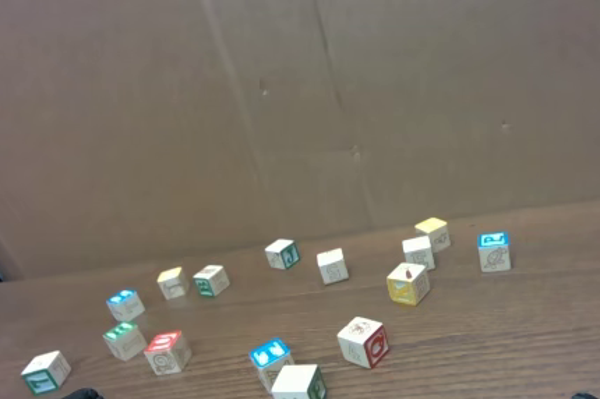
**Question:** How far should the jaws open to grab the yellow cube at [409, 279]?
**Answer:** 4.1 cm.

